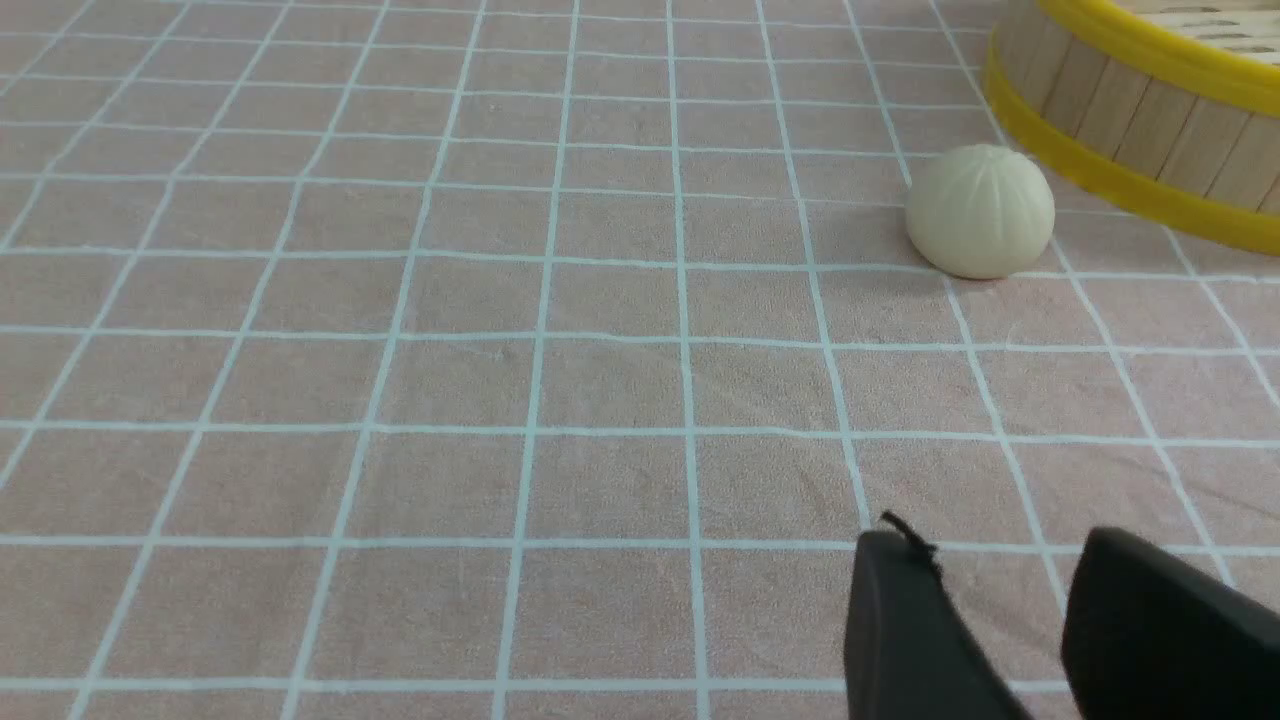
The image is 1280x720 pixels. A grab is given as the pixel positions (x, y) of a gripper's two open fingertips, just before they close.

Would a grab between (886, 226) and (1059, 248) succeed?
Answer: Yes

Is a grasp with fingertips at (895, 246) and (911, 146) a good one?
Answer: No

